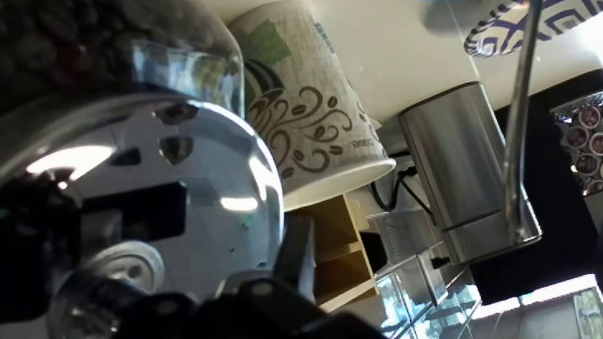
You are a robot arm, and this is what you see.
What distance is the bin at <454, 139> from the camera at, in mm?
654 mm
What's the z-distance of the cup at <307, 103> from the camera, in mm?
301 mm
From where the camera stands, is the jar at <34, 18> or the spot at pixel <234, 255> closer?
the jar at <34, 18>
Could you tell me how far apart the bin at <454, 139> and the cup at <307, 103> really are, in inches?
15.8 in
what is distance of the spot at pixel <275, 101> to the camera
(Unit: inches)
12.0 in
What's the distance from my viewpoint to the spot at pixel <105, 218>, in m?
0.140 m
